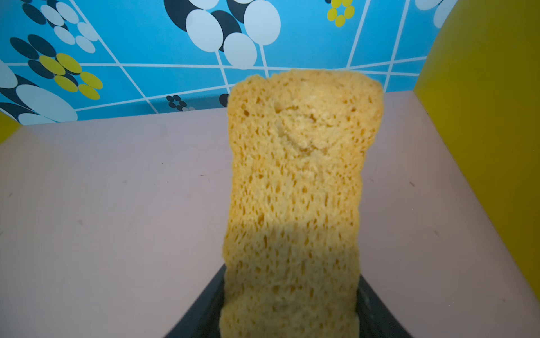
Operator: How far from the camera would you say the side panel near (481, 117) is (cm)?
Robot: 13 cm
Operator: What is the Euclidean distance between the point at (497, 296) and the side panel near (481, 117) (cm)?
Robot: 11 cm
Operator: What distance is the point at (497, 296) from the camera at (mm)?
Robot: 103 mm
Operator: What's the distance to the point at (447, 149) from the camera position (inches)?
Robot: 6 in
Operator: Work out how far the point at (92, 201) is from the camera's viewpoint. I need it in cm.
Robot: 17 cm
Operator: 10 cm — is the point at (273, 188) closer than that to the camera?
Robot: yep
